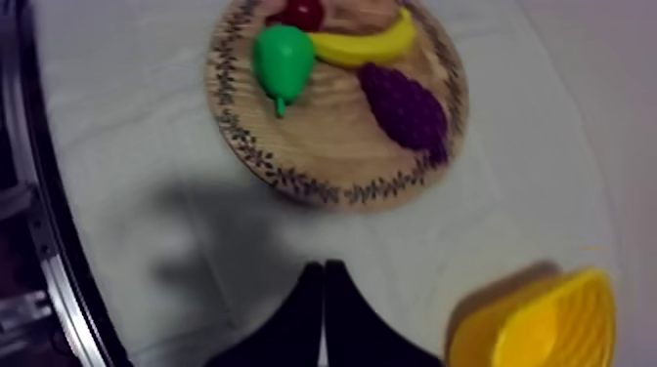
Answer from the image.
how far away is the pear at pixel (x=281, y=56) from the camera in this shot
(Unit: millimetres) 347 millimeters
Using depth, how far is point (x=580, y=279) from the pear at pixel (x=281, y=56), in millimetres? 391 millimeters
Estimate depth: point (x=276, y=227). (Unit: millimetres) 368 millimeters
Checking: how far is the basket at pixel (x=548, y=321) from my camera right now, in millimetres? 450 millimeters
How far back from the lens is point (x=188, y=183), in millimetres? 349 millimeters
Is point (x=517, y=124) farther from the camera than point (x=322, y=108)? yes
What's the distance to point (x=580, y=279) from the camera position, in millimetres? 345 millimeters
